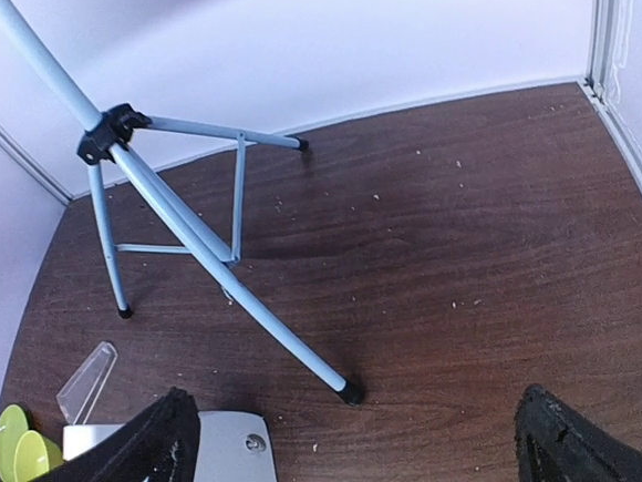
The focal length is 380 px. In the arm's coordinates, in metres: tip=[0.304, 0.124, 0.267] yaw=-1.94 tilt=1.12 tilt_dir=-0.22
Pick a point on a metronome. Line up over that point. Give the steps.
Metronome: pixel (228, 449)
Spot straight below the gripper: (442, 448)
Gap right in the image ≈ -0.176 m
Gap up in the image ≈ -0.003 m
Image right, in the arm's axes = (cos(yaw), sin(yaw)) = (cos(-1.94), sin(-1.94)) = (-0.361, -0.933)
Image up, in the arm's axes = (-sin(yaw), cos(yaw)) = (0.933, -0.361)
Move = gap right * image right + gap up * image up = -0.176 * (-0.361, -0.933) + (-0.003) * (0.933, -0.361) = (0.061, 0.165) m
Target = tip + move = (0.304, 0.124) + (0.061, 0.165) = (0.365, 0.289) m
Length of the move = sqrt(0.061^2 + 0.165^2) = 0.176 m
Lined up before the move (within 0.02 m)? 0.176 >= 0.02, so no
